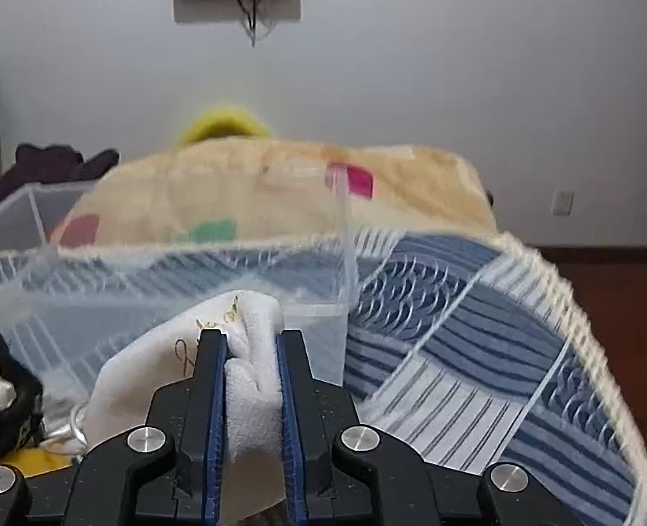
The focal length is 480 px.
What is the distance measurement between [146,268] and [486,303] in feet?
0.829

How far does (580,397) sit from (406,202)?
0.602 m

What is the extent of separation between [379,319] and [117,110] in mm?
1549

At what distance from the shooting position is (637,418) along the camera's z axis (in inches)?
45.27

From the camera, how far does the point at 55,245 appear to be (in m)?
0.361

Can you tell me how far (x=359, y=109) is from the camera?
156.5cm

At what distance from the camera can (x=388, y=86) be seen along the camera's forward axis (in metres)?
1.531

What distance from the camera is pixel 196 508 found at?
0.214 feet

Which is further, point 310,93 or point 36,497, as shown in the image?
point 310,93

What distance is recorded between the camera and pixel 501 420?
218 millimetres

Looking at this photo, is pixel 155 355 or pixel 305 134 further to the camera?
pixel 305 134

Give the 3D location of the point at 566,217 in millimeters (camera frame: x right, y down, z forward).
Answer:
(982, -163, 1767)

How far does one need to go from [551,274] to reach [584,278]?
5.564ft

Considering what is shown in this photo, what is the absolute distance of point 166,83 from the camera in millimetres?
1497

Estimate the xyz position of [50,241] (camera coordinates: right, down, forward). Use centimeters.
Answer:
(-22.4, -1.5, 35.6)

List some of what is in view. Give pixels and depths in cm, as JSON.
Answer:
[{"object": "blue-and-white patterned quilt", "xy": [478, 337], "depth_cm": 26.6}]

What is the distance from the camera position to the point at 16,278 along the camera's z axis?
307mm
